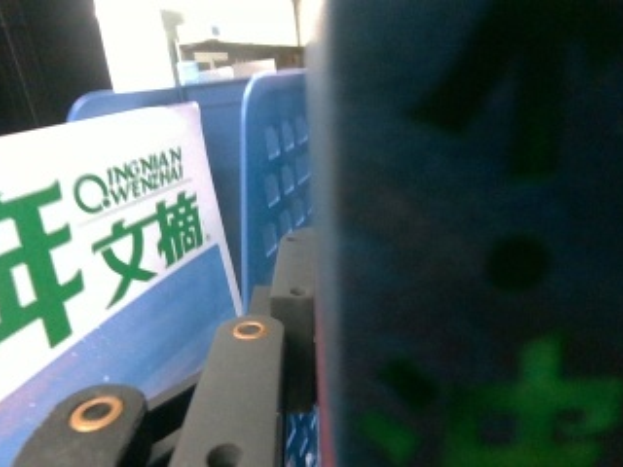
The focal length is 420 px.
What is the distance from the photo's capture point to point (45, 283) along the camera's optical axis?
5.69 inches

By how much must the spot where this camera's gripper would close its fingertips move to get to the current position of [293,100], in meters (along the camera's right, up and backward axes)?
(-0.017, 0.065, -0.073)

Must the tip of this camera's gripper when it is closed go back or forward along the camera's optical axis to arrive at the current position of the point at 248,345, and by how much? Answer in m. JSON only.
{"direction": "back", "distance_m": 0.033}

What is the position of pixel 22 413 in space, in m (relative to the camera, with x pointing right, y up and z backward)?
(-0.091, -0.057, -0.132)

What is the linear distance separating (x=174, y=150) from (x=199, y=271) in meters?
0.062

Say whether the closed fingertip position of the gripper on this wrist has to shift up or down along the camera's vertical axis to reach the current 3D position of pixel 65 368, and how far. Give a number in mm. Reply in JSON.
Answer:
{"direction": "down", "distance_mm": 41}

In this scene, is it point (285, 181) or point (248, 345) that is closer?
point (248, 345)

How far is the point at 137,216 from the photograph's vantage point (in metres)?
0.184

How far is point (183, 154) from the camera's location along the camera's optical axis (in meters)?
0.210

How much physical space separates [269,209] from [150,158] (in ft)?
0.208

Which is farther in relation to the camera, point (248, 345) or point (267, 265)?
point (267, 265)

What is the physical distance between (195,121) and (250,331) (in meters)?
0.159

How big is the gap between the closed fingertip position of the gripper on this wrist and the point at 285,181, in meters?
0.080

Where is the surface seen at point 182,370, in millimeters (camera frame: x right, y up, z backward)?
(-63, -67, -205)

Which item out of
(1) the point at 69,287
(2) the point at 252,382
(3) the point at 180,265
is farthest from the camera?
(3) the point at 180,265

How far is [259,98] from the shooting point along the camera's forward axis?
16.0cm

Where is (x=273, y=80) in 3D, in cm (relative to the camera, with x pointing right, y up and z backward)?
(-1.5, 6.1, -16.9)

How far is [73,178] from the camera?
157mm

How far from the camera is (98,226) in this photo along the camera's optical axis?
0.545 feet

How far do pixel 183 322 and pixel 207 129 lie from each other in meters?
0.109

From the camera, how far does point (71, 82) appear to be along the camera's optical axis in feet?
3.973

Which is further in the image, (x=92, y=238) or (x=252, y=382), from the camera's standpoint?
(x=92, y=238)

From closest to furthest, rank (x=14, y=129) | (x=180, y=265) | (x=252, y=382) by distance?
(x=252, y=382) → (x=180, y=265) → (x=14, y=129)

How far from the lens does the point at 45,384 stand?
14.1 centimetres

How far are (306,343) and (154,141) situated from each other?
14.0 centimetres

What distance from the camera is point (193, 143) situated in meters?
0.215

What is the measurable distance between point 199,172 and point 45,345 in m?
0.109
